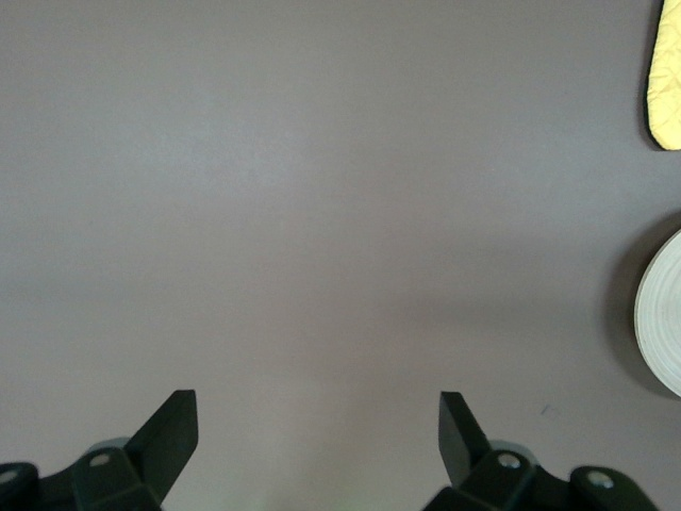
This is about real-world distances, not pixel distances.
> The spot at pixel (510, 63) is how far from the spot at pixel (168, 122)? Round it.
About 49 centimeters apart.
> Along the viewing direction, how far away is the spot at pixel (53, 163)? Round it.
Somewhere near 61 centimeters.
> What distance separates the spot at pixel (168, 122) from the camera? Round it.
Close to 59 centimeters.
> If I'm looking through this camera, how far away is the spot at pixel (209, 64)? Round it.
Around 58 centimeters.
